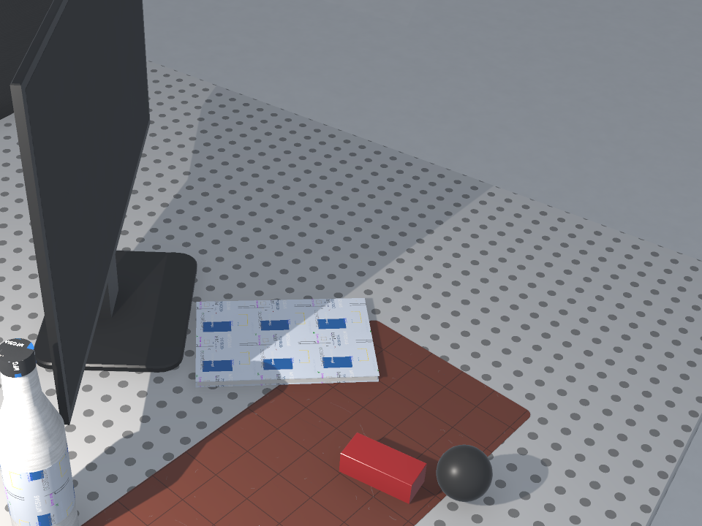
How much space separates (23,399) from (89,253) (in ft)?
0.687

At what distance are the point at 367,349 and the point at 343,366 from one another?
0.137 feet

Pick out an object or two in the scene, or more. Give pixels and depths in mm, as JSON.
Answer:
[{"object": "monitor", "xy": [88, 197], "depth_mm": 1035}, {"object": "bottle", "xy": [32, 445], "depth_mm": 898}]

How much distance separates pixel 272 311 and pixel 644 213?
87.01 inches

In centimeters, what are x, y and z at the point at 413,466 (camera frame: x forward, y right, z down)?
(106.1, 6.3, 20.6)

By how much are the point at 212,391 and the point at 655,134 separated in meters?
2.817

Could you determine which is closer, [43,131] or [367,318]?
[43,131]

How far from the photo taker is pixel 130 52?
1.255 m

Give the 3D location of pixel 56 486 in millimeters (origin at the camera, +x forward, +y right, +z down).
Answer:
(938, -263, 200)

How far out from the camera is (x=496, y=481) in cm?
108.9

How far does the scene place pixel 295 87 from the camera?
3760 millimetres

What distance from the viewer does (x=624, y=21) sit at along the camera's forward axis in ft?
14.462

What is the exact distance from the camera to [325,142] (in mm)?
1623

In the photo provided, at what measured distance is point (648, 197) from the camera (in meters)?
3.307

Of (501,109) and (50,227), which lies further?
(501,109)

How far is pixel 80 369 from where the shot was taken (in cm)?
102.5

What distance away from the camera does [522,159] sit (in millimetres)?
3449

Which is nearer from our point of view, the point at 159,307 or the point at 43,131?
the point at 43,131
